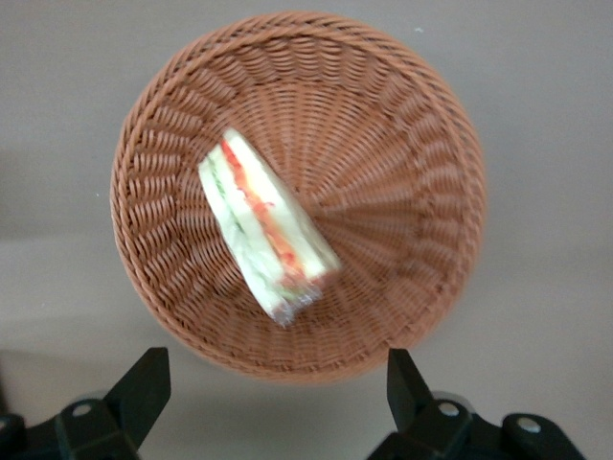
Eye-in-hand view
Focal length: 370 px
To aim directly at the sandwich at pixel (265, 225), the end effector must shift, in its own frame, up.
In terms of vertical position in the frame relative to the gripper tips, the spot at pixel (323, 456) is further down.
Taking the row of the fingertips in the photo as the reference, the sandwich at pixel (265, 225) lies above it.
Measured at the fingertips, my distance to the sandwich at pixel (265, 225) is 0.103 metres.
